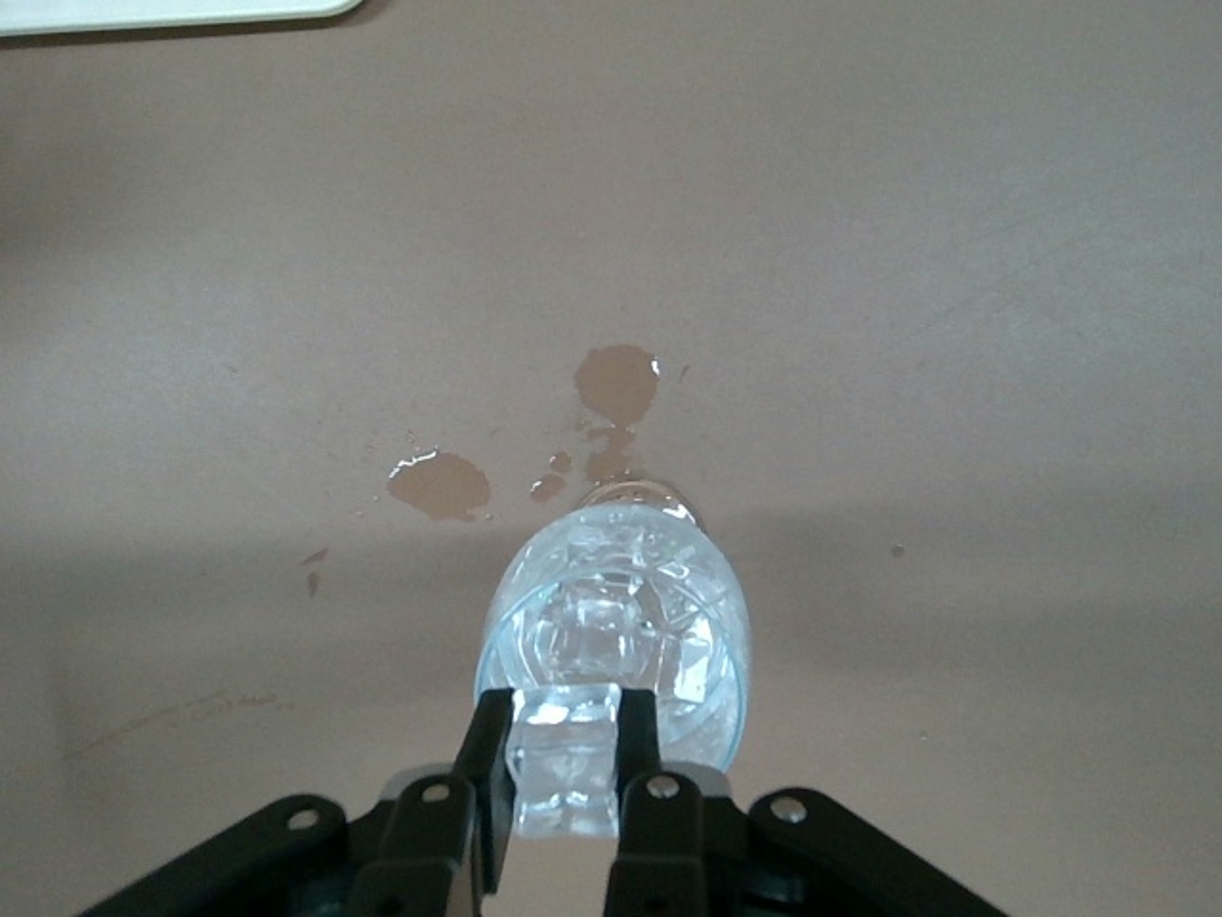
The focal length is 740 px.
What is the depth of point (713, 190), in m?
0.35
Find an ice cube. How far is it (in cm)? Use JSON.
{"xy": [568, 780], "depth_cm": 14.0}
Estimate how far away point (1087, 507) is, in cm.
35.3
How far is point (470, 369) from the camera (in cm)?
36.7
